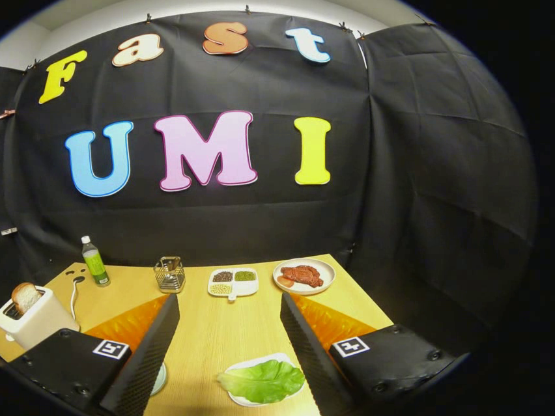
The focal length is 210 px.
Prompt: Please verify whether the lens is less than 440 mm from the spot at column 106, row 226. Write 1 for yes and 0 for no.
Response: 0

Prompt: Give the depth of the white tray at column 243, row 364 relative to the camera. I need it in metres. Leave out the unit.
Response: 0.314

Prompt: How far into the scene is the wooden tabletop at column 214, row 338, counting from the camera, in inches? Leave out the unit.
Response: 15.2

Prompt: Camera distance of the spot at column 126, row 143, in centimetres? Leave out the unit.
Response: 61.2

